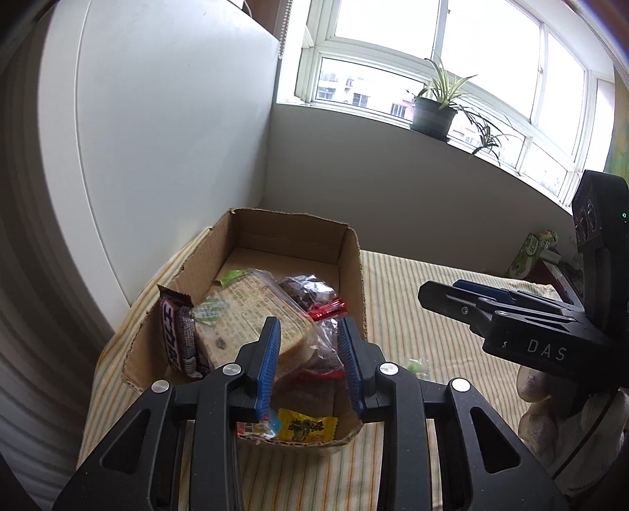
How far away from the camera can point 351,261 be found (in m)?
0.276

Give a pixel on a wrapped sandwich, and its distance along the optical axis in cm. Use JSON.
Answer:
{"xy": [251, 318], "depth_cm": 17.6}

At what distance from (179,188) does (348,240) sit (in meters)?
0.235

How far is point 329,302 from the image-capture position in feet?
0.787

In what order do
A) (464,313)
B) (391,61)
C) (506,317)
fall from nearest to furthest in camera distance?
(506,317) → (464,313) → (391,61)

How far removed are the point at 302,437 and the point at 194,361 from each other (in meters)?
0.104

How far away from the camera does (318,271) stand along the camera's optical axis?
0.320 m

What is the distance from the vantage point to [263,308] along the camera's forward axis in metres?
0.182

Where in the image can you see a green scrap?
(232, 276)

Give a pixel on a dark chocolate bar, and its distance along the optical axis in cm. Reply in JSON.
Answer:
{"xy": [176, 334], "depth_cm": 15.9}

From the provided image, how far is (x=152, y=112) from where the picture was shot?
17.6cm

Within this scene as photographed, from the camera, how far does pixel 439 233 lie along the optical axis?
786 millimetres

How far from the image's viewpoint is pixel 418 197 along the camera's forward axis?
2.361 feet

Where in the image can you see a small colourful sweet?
(262, 423)

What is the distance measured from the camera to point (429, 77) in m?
0.968

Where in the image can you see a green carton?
[528, 251]

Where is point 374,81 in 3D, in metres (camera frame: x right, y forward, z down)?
(0.370, 1.087, -1.042)

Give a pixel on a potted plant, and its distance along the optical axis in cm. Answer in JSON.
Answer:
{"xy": [435, 113], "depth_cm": 55.6}

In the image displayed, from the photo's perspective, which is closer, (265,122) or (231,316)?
(231,316)

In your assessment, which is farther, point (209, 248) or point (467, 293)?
point (209, 248)

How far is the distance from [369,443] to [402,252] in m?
0.774

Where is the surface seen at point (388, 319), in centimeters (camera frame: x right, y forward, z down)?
(9.4, 27.4, 6.9)

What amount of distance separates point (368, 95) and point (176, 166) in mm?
1335
